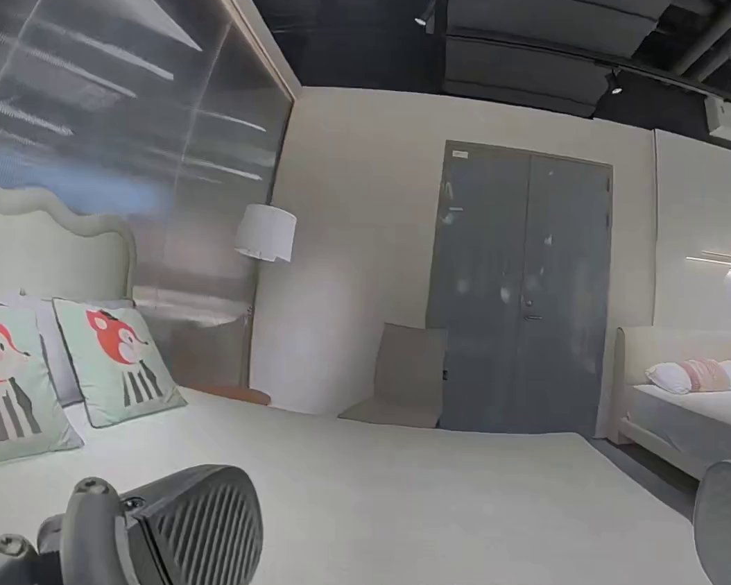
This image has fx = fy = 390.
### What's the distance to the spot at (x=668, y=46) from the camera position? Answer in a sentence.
The spot at (x=668, y=46) is at a depth of 240.0 centimetres.

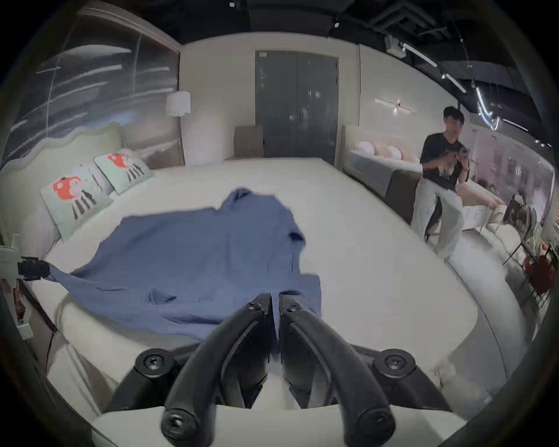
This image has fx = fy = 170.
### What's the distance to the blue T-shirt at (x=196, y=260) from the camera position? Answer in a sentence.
The blue T-shirt at (x=196, y=260) is at a depth of 31.6 centimetres.

